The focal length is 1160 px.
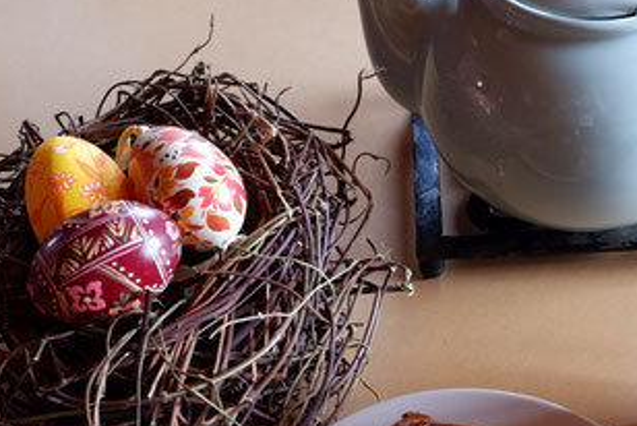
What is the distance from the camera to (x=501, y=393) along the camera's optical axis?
0.58 m

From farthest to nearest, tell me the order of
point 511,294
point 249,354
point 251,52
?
point 251,52 > point 511,294 > point 249,354

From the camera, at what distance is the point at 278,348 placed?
1.75 feet

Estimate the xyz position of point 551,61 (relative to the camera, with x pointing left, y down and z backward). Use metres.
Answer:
(-0.11, -0.07, -0.55)

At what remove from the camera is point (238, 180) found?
578mm

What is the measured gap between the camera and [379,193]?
74 cm

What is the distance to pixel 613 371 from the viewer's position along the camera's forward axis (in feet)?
2.02

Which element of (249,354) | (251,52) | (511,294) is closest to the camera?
(249,354)

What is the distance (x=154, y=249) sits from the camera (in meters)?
0.53

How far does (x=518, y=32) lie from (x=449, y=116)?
0.06 meters

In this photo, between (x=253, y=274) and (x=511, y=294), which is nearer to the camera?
(x=253, y=274)

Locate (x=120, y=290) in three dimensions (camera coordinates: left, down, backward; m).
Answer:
(0.09, 0.03, -0.52)

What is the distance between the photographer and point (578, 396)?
606 mm

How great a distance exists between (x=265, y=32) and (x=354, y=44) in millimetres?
71

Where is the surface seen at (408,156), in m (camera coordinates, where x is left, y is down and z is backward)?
(-0.06, -0.04, -0.76)

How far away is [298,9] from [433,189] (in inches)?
10.0

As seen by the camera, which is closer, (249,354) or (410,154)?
(249,354)

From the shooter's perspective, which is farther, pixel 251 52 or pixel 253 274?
pixel 251 52

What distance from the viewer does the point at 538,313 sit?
653mm

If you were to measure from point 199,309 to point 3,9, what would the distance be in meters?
0.50

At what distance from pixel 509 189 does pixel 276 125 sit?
13 cm

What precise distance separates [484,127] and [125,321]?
20 cm

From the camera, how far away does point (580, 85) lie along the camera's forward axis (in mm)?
551
